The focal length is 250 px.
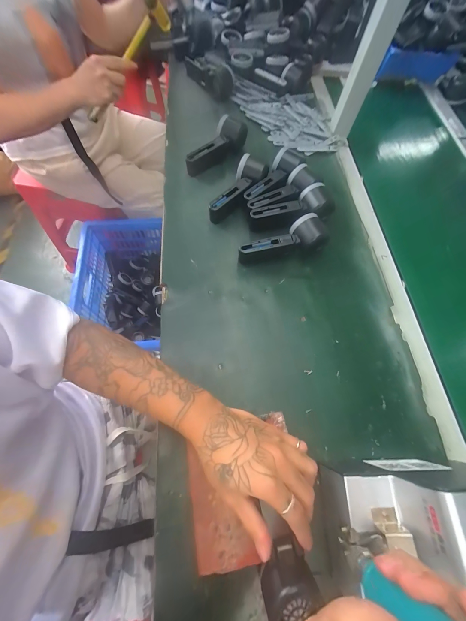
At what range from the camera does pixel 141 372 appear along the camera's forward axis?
30.4cm

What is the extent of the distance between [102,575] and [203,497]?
0.28 meters

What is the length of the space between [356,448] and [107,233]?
990mm

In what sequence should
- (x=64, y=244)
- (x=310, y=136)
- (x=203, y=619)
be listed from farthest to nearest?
(x=64, y=244), (x=310, y=136), (x=203, y=619)

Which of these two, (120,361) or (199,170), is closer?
(120,361)

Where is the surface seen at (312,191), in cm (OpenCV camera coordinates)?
(15.3, -22.9, 47.9)

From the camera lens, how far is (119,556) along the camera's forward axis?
0.41 meters

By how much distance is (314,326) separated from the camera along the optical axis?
1.403ft

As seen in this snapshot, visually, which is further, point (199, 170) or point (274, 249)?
point (199, 170)

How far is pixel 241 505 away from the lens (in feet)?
0.83

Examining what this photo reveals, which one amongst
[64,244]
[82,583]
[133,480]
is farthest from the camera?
[64,244]

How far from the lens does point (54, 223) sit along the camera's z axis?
97.5 cm

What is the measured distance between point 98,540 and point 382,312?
574 mm

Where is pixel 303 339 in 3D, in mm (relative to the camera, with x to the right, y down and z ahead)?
(119, 48, 418)

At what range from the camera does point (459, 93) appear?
739 mm

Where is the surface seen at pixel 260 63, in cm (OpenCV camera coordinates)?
(7.7, -69.9, 70.4)

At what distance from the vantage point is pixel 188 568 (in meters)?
0.30

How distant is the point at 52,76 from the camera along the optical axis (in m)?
0.59

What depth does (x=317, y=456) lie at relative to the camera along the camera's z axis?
346 mm

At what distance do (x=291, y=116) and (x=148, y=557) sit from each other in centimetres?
97.8

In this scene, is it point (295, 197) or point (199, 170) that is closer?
point (295, 197)

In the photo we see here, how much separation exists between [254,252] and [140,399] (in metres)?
0.29

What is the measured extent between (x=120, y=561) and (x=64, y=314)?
0.42m
